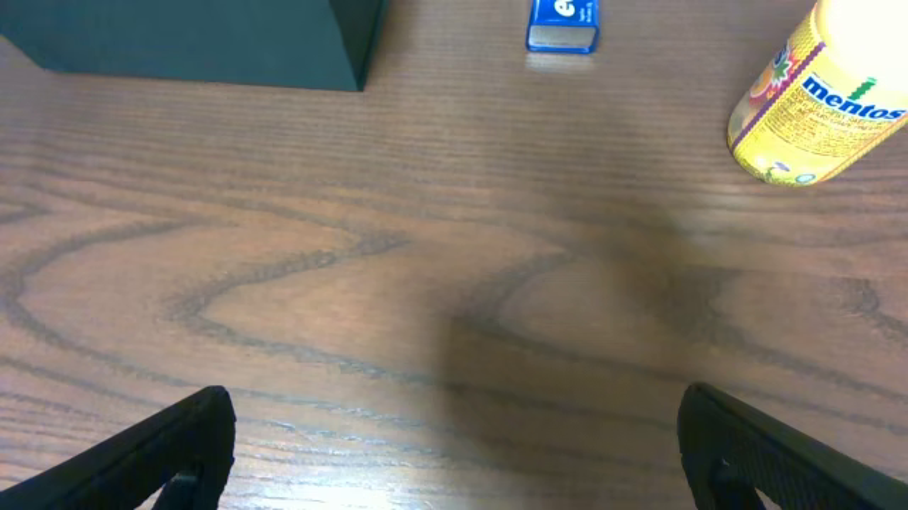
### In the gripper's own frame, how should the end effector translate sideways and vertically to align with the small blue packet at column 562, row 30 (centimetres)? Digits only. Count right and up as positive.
[6.0, 7.8]

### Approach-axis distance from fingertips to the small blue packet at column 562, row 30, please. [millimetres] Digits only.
207

